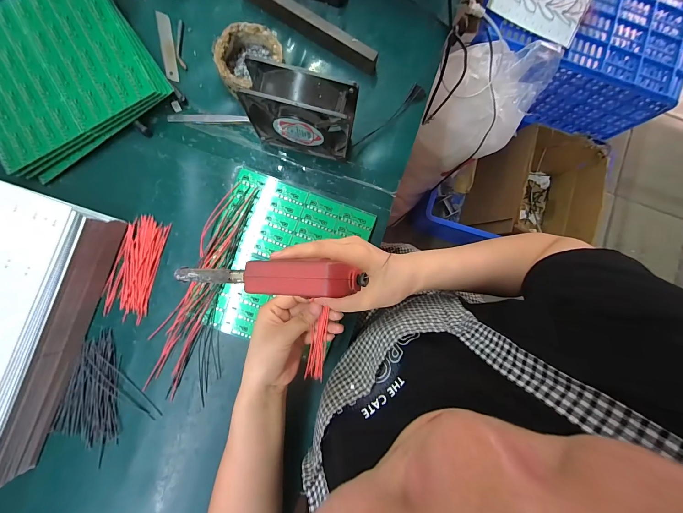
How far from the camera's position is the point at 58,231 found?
0.329 m

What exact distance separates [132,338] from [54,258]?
0.129 metres

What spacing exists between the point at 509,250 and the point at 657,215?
1416mm

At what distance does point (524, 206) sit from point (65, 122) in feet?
4.237

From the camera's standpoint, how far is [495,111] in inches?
25.40

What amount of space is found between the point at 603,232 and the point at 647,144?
1.360 feet

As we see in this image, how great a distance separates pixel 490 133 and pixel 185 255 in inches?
26.69

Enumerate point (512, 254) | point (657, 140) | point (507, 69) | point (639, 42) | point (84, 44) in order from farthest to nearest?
point (657, 140), point (639, 42), point (507, 69), point (84, 44), point (512, 254)

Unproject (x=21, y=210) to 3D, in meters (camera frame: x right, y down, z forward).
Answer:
(-0.352, -0.051, 0.330)

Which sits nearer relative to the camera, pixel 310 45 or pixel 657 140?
pixel 310 45

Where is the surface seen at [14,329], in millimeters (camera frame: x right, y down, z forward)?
(-350, 78, 321)

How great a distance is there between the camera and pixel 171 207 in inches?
15.97

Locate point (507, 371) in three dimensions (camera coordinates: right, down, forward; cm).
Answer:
(12.2, 8.5, 22.1)

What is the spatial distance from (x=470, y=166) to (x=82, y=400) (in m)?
1.202

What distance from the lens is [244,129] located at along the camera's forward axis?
417 mm

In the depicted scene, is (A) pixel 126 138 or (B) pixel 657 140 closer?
(A) pixel 126 138

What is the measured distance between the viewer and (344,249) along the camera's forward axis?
26.7cm

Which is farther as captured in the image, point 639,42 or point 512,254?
point 639,42

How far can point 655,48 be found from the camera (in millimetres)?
794

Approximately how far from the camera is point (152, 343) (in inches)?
15.39

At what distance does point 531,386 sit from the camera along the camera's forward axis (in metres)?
0.204

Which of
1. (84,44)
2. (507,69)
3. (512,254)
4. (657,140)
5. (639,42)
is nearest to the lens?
(512,254)

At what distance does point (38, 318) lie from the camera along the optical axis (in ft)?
1.078
